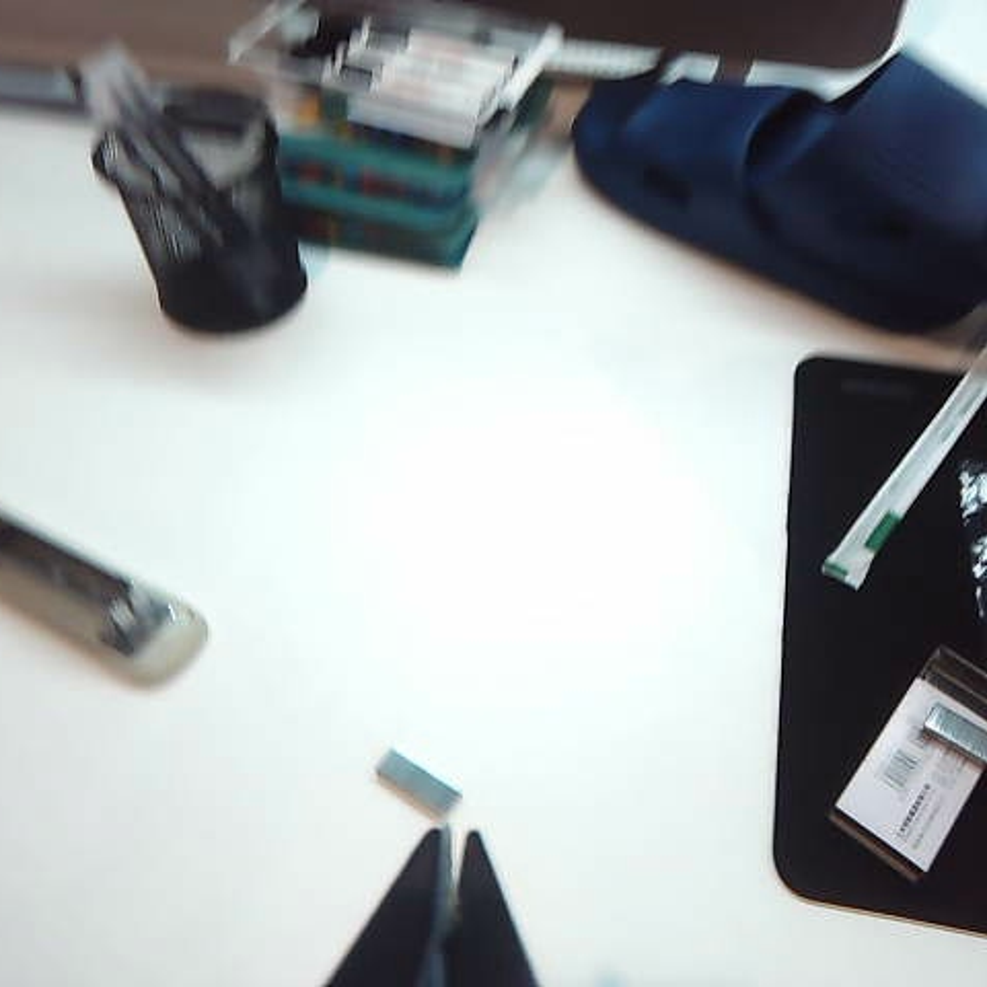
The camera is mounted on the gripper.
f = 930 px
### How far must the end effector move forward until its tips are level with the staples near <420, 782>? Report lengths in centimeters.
19.2 centimeters.

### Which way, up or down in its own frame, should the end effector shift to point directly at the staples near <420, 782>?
Down.

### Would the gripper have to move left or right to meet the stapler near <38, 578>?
Left.

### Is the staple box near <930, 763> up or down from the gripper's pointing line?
Down.

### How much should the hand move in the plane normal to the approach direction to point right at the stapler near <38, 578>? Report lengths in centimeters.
Left: 21.2 centimeters; down: 16.1 centimeters.

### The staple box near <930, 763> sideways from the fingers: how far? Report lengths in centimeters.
Right: 15.5 centimeters.

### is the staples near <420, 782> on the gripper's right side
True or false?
False.

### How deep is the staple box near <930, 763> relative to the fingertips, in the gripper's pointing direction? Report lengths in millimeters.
195 millimeters.

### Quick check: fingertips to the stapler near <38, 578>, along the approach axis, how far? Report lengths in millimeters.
257 millimeters.

